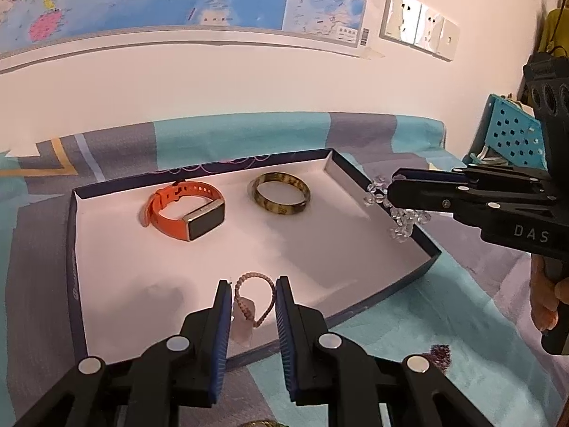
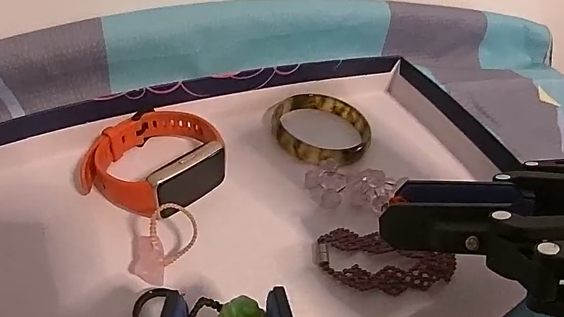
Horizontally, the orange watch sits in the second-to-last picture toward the left.
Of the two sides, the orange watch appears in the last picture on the left.
